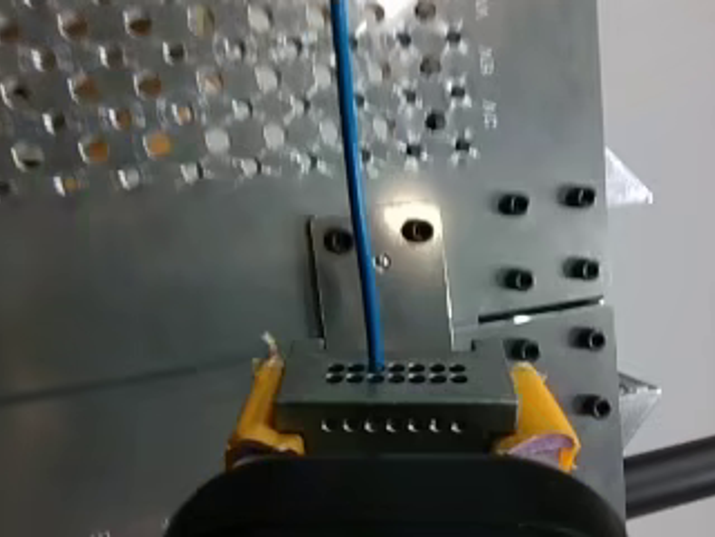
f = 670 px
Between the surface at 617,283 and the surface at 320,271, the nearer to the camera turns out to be the surface at 320,271.
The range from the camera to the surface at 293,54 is 24.0 cm.
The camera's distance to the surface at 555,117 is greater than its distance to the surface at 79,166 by 3.9 cm.
